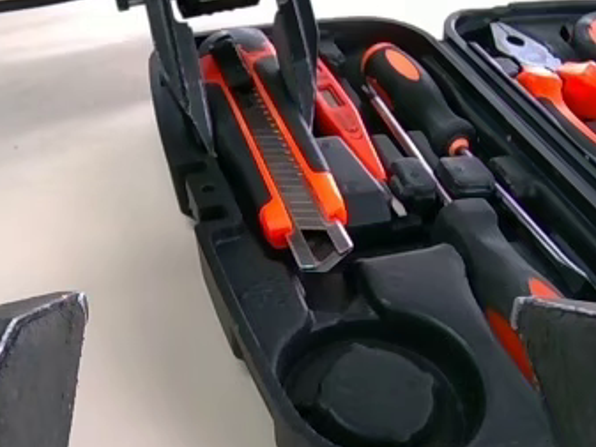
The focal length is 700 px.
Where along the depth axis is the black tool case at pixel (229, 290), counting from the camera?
around 21.3 centimeters
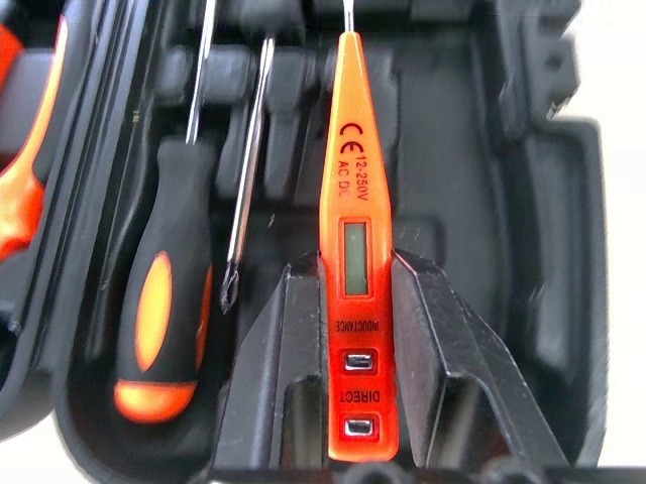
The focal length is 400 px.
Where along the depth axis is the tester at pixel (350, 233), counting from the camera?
around 9.0 centimeters
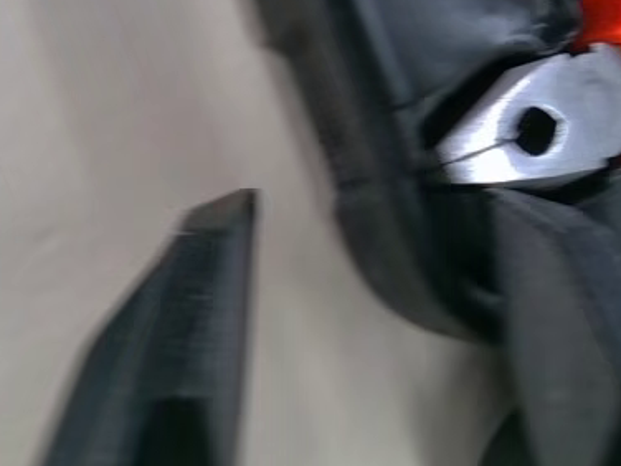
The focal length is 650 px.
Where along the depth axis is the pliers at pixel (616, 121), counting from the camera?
around 11.4 centimeters
